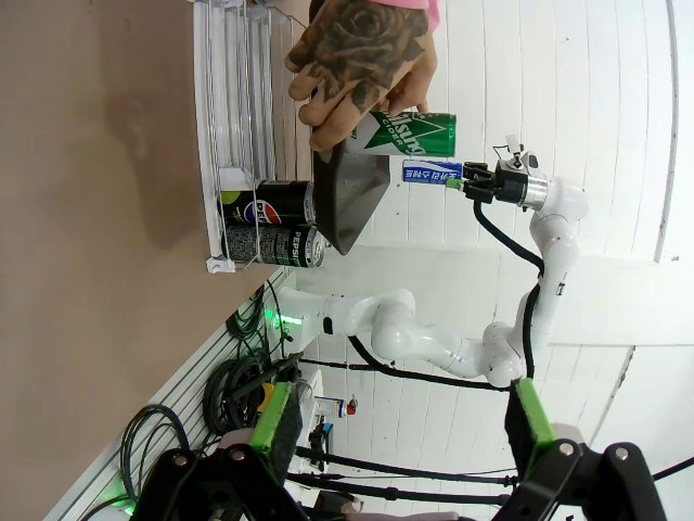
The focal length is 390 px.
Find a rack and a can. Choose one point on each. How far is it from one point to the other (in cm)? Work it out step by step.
Rack: pixel (252, 135), depth ≈ 58.6 cm
Can: pixel (283, 201), depth ≈ 47.4 cm
Gap across the image ≈ 14.6 cm
Depth gap = 58.6 − 47.4 = 11.2 cm
Distance = √(gap across the image² + depth gap²) = √(14.6² + 11.2²) = 18.4 cm
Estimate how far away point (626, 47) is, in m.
1.387
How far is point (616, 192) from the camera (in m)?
1.652
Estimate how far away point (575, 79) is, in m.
1.536
